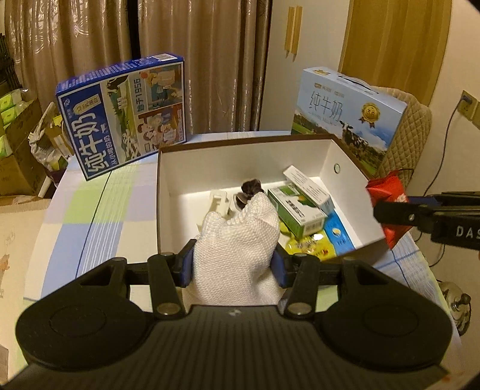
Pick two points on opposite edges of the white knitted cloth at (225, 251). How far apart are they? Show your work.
True size: about 4.6 cm
Opposite edges: (194, 253), (274, 248)
Apparent size = sqrt((274 - 194)^2 + (253 - 248)^2) = 80 px
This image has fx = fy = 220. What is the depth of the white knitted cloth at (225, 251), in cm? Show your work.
Distance = focal length * true size / apparent size = 220 * 4.6 / 80 = 12.6 cm
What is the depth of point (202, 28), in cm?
106.6
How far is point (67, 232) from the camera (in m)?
0.345
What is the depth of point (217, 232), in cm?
12.7
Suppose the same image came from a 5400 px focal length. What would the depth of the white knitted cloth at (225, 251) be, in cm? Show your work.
Distance = focal length * true size / apparent size = 5400 * 4.6 / 80 = 310.5 cm
